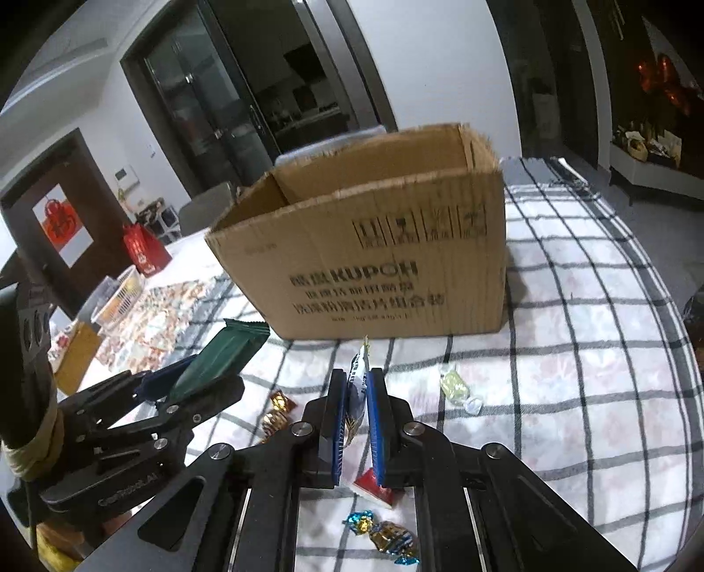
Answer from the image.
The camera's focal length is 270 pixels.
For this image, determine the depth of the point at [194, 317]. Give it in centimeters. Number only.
42.5

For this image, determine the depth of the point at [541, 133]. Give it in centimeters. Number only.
211.2

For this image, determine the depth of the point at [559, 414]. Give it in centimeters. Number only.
15.0

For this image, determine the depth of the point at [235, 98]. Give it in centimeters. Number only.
115.9

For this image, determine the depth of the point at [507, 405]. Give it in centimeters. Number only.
17.5

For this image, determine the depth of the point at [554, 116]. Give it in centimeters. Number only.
188.4

